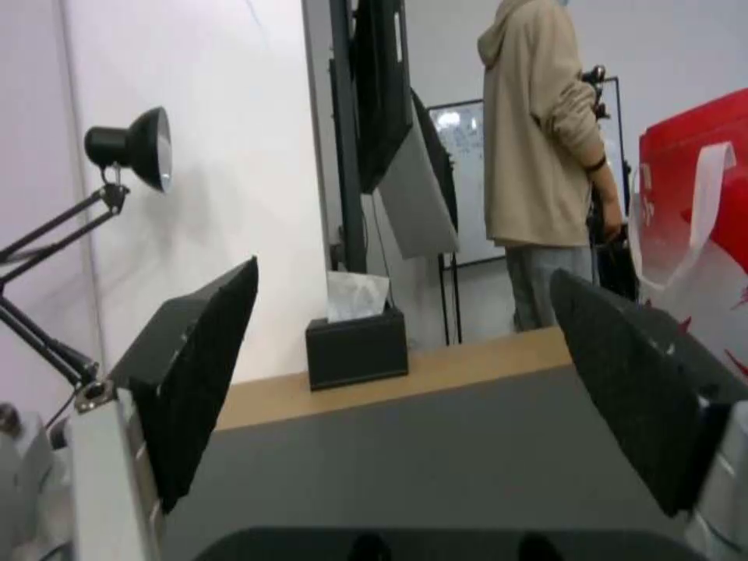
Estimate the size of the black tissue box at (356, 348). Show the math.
Real span ≈ 19.5 cm
Endpoints: (308, 356), (406, 341)
Span in the image = √((406 − 308)² + (356 − 341)²) = 99 px
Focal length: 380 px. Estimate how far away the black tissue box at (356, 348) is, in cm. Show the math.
Distance from the camera = focal length × real span / span in the image = 380 × 19.5 / 99 = 74.8 cm
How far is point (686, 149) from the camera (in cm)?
45.2
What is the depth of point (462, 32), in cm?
315.0
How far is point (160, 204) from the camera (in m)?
0.879
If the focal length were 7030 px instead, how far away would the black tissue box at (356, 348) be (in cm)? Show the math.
Distance from the camera = focal length × real span / span in the image = 7030 × 19.5 / 99 = 1384.7 cm
